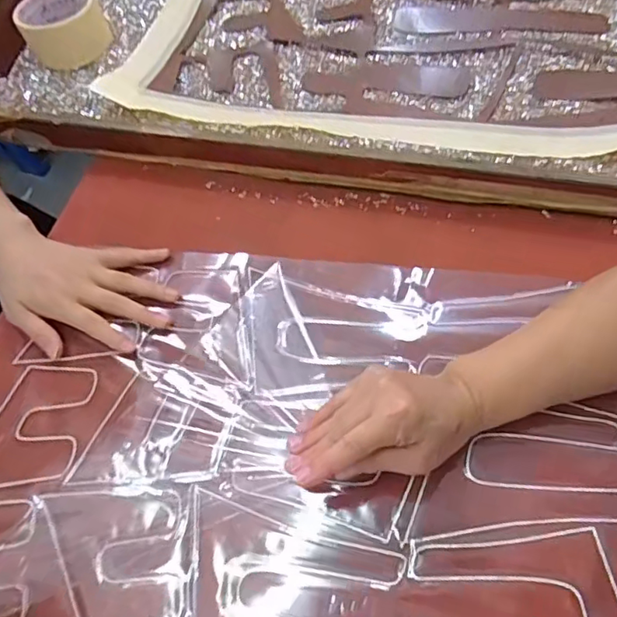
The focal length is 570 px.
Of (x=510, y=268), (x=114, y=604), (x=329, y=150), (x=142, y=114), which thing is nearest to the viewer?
(x=114, y=604)

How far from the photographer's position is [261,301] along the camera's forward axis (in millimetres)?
502

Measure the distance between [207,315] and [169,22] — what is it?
399 mm

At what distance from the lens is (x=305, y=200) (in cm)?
55.4

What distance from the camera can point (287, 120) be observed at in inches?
22.64

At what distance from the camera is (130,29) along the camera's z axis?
0.712 m

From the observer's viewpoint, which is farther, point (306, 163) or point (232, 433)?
point (306, 163)

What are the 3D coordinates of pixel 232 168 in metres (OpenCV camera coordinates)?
(-0.074, -0.141, 0.582)

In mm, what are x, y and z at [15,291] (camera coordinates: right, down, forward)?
(-251, -14, 517)

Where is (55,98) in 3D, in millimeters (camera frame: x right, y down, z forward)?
(-282, -237, 670)

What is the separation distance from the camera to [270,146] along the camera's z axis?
549 mm

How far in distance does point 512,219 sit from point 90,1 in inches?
21.37

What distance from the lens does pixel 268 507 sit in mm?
415

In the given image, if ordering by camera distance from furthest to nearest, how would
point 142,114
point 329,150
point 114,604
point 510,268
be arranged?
point 142,114
point 329,150
point 510,268
point 114,604

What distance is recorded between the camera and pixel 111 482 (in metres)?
0.441

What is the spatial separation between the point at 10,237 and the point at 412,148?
1.248ft

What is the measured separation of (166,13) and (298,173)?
305 millimetres

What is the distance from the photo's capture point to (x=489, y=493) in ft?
1.292

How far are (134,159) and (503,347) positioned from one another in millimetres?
436

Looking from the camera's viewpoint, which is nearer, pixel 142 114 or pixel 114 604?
pixel 114 604

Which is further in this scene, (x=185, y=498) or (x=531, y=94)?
(x=531, y=94)

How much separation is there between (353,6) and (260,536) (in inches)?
23.08

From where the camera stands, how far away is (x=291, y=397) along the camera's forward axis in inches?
17.92
